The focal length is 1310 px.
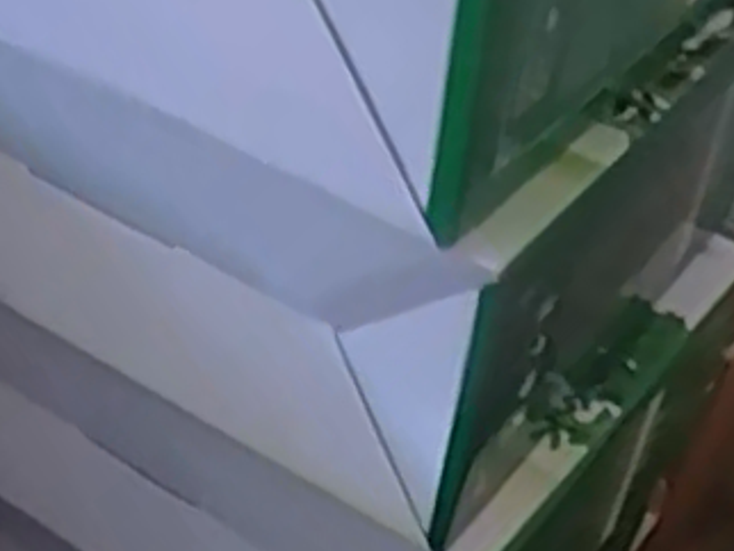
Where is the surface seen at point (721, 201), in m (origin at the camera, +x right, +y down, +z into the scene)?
(0.166, -0.034, 0.623)

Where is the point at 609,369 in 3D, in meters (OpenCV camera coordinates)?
(0.103, 0.040, 0.560)

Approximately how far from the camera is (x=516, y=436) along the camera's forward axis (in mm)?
524

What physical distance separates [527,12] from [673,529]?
76.0 centimetres

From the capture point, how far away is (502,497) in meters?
0.497

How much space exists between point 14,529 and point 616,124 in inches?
16.46

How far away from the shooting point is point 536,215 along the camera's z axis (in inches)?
16.09

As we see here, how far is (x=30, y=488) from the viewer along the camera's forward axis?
65.1cm

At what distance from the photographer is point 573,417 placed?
536 millimetres

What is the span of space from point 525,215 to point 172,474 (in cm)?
24.9

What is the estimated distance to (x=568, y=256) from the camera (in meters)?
0.441

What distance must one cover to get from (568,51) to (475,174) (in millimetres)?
48

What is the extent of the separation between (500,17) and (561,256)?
4.35 inches

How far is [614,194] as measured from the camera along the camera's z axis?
1.496 ft

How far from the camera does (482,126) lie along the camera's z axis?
1.206 feet

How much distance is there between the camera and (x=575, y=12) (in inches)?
15.10

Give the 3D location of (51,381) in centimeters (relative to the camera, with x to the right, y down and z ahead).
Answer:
(-14.4, 4.8, 59.2)
